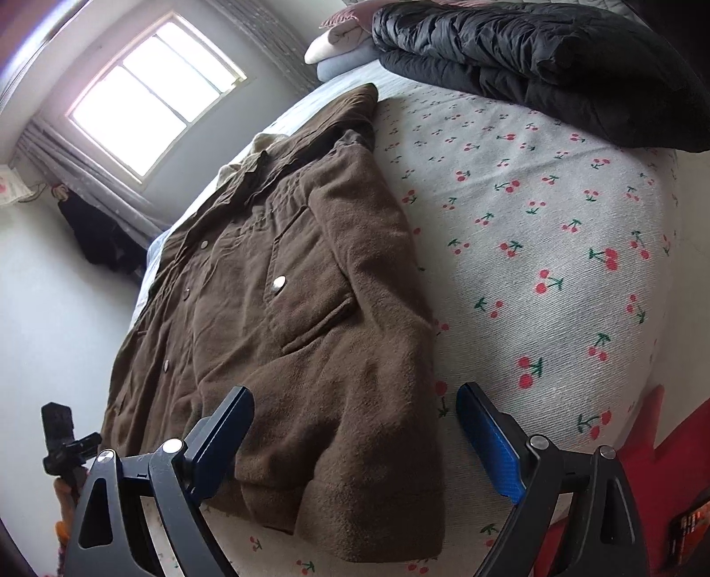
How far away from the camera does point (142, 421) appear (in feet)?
0.754

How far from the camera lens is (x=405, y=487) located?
7.6 centimetres

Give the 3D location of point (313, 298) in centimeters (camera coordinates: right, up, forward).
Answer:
(-2.4, 0.6, 14.7)

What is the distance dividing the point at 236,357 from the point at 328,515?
12.2 cm

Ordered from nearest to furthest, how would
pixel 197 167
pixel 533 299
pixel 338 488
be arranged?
1. pixel 338 488
2. pixel 533 299
3. pixel 197 167

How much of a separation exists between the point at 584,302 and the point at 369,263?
10.5 cm

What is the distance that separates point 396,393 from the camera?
0.091 metres

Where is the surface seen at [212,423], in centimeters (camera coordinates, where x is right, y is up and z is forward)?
(-5.1, -4.0, 8.0)

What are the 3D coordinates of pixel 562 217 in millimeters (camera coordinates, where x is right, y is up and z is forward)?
(116, 52, 115)

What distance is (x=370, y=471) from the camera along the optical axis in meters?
0.077

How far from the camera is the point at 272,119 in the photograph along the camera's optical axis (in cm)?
197.6

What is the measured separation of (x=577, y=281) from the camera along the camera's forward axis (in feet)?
0.320

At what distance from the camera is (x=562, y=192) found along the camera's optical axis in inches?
4.78

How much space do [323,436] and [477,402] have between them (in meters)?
0.060

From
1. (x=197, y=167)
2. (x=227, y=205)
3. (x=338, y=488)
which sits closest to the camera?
(x=338, y=488)

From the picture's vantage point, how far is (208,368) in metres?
0.177

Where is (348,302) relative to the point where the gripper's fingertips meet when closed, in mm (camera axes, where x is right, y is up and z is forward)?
(-5, 40, 2)

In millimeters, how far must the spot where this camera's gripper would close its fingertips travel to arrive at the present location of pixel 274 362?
46

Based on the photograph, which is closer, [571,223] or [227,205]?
[571,223]

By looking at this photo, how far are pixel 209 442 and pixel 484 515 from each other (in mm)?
103

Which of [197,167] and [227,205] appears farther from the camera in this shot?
[197,167]

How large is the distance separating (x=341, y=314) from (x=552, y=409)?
0.343 feet

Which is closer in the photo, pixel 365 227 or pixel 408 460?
pixel 408 460

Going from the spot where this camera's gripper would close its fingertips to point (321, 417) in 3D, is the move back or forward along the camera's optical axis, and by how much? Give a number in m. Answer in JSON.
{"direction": "back", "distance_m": 0.025}

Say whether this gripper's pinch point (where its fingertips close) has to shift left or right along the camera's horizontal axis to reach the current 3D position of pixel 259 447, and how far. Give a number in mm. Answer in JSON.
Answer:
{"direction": "left", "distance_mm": 46}

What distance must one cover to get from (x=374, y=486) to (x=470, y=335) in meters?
0.078

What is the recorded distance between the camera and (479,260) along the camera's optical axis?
13.6cm
